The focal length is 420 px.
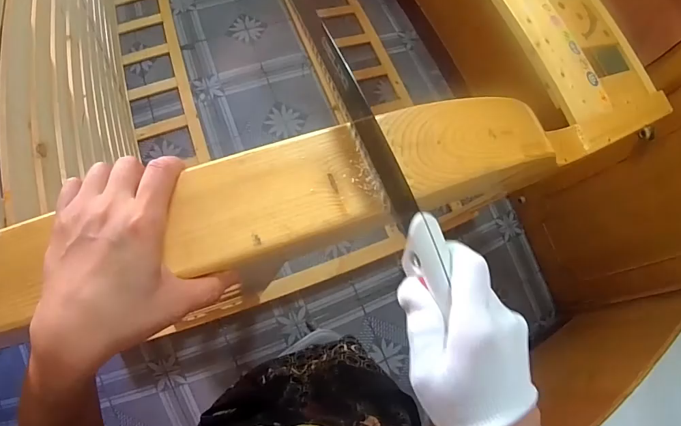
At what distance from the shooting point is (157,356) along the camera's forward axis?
5.131 ft

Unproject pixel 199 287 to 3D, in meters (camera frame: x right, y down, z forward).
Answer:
(-0.086, 0.047, 0.247)

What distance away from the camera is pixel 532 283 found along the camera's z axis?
1989 mm

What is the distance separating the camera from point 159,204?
0.767 ft

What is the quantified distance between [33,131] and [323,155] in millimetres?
522

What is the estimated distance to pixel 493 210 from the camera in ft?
6.756

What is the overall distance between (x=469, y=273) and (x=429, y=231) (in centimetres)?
3.5

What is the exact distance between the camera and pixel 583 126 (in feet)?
2.515

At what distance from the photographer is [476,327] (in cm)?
22.5

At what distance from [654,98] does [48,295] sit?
125.4 centimetres

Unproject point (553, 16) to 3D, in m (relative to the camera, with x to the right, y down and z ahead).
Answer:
(0.523, -0.464, 0.844)

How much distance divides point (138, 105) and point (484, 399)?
6.707ft

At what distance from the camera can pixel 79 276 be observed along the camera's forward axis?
0.199 m

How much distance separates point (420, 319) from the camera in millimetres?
245

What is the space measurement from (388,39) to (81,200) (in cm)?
224.0

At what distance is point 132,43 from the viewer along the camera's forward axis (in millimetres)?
1893

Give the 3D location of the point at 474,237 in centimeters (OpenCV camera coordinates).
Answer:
(65.8, 13.0, 200.8)
